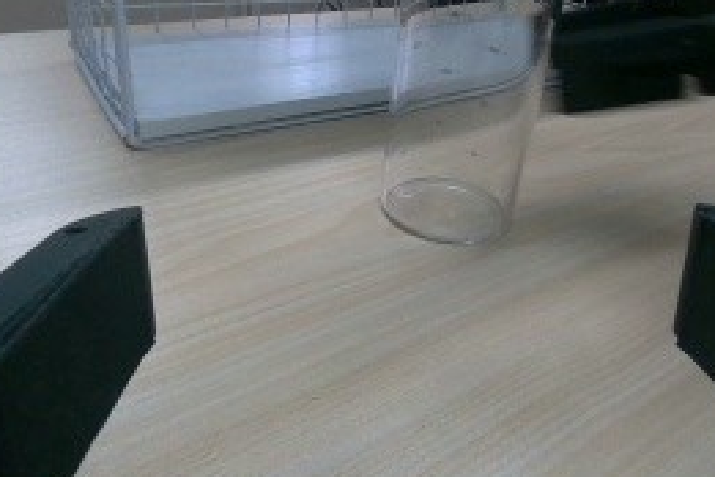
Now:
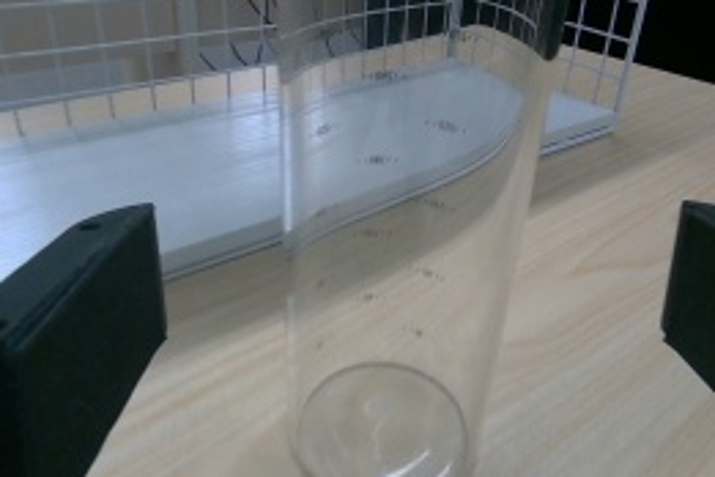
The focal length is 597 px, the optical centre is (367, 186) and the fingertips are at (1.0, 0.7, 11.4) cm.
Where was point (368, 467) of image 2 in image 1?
[437, 223]
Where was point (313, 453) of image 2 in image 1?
[400, 214]
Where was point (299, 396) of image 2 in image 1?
[387, 188]
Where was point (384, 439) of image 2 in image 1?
[448, 213]
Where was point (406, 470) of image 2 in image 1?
[463, 227]
